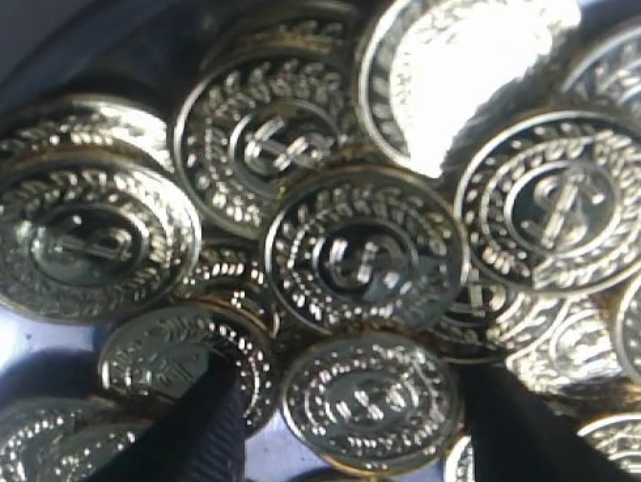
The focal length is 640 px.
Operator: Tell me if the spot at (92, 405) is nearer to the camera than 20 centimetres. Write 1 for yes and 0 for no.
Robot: 1
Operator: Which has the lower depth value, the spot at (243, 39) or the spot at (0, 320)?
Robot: the spot at (243, 39)
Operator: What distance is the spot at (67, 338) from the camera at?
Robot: 11.7 centimetres
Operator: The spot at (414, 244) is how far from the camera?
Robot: 10.0 centimetres
